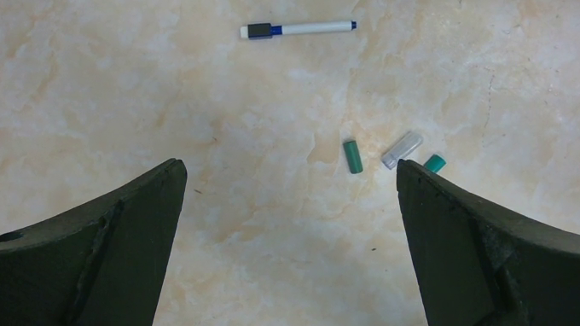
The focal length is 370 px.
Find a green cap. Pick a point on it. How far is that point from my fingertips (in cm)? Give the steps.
Where the fingertips would meet: at (289, 170), depth ~ 14.9 cm
Green cap: at (354, 156), depth ~ 35.0 cm
Forward = object depth - fingertip depth = 35.0 - 14.9 = 20.1 cm
Right of the fingertips ~ 6.2 cm
Down from the fingertips ~ 1.3 cm
Straight-line distance = sqrt(forward**2 + right**2 + down**2) = sqrt(20.1**2 + 6.2**2 + 1.3**2) = 21.1 cm
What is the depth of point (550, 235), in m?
0.075
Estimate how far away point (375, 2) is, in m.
0.355
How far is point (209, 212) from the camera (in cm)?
37.2
